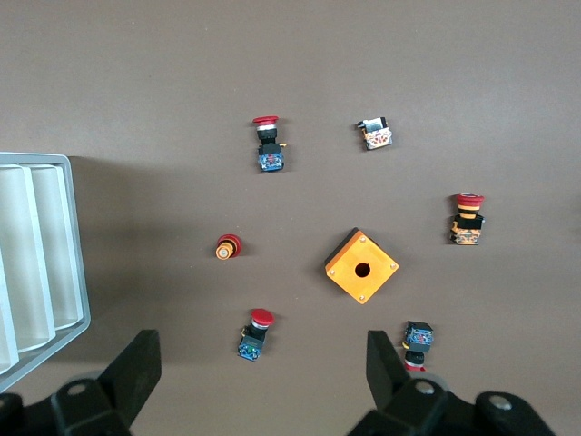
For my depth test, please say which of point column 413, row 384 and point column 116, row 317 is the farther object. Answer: point column 116, row 317
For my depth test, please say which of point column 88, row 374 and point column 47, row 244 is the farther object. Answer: point column 88, row 374
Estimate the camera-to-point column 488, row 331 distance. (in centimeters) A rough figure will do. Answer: 57cm
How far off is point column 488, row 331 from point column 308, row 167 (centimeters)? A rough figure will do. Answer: 40cm
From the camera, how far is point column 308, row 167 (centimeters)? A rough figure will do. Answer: 53cm
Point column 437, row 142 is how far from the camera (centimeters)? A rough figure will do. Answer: 52cm
